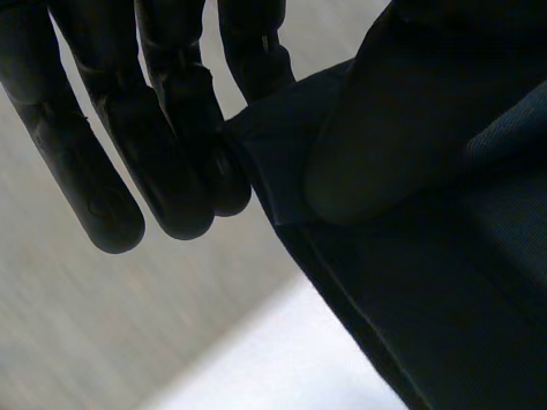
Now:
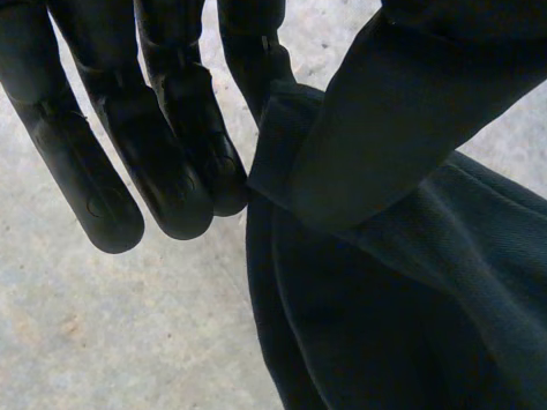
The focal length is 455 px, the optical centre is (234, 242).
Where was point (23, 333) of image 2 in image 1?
out of view
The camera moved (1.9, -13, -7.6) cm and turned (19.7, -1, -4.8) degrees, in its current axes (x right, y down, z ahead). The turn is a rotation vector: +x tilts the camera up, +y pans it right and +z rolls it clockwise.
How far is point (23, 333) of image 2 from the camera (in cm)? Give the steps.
In image 1: out of view, so can't triangulate
Depth ≈ 64.3 cm
